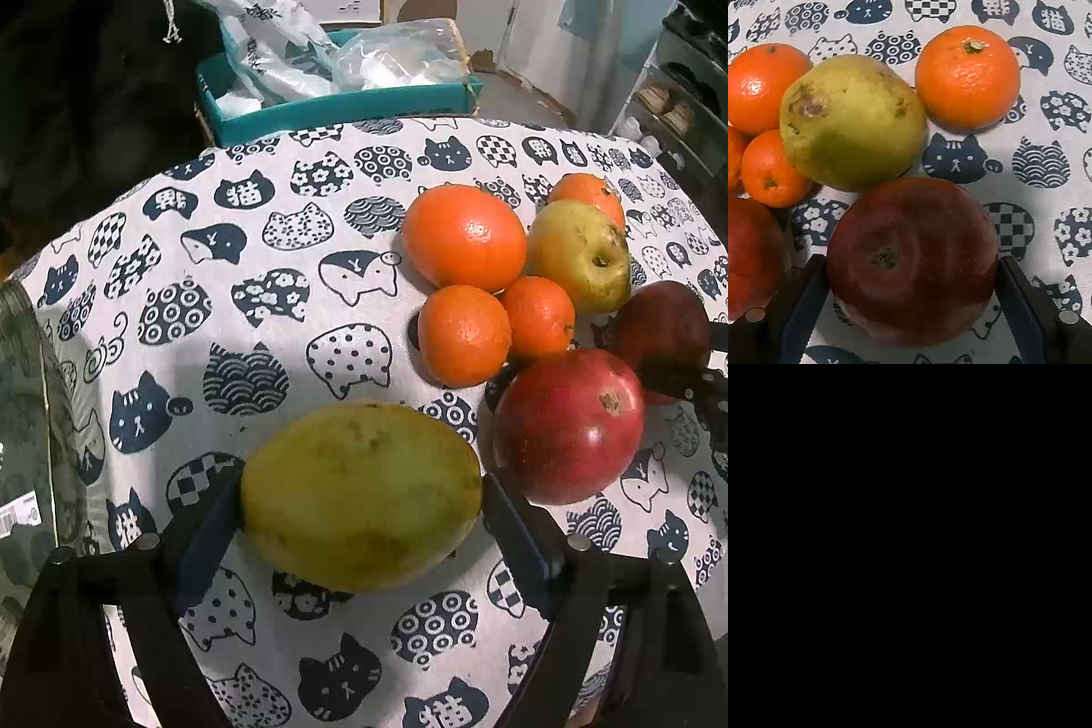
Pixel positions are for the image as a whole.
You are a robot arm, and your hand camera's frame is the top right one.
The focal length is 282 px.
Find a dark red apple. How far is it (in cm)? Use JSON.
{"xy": [913, 261], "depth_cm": 8.7}
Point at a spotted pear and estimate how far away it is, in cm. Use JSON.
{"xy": [851, 124], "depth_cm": 10.8}
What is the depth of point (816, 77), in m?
0.104
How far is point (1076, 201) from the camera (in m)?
0.154
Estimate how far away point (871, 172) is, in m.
0.122
